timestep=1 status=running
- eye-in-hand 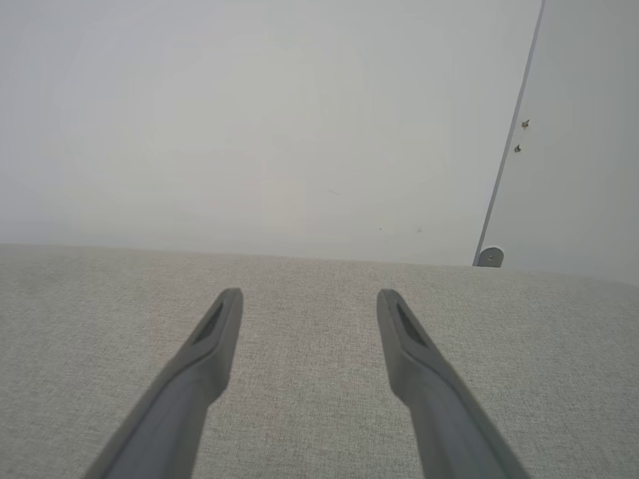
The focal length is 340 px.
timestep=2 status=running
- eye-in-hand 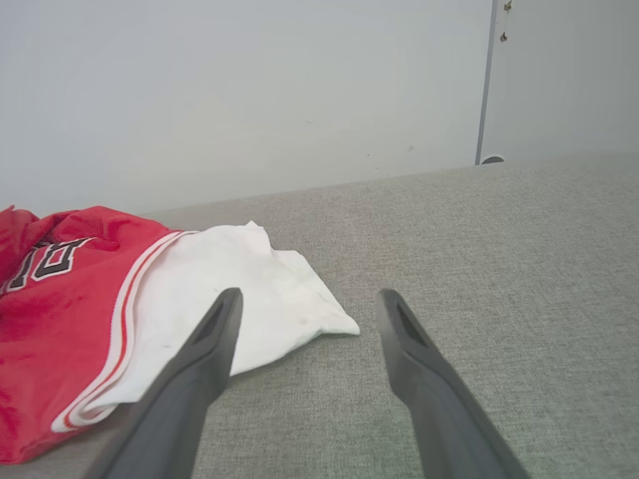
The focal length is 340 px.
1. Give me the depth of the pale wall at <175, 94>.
about 444 mm
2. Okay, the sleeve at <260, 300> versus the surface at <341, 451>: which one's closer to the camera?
the surface at <341, 451>
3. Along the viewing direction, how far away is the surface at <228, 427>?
about 150 mm
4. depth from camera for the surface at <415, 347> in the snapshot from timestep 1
about 83 mm
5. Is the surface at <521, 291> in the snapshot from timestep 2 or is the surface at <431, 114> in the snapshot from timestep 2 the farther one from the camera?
the surface at <431, 114> in the snapshot from timestep 2
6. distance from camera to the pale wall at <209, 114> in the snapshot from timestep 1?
about 475 mm
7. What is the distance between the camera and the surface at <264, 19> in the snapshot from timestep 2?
about 406 mm
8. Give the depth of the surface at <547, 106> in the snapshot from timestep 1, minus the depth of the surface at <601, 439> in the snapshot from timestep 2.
359 mm
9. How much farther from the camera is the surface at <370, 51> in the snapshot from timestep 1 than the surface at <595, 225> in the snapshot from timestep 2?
209 mm
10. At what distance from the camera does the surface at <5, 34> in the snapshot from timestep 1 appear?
about 428 mm
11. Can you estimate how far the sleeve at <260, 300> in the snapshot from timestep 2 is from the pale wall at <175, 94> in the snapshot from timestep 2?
about 383 mm
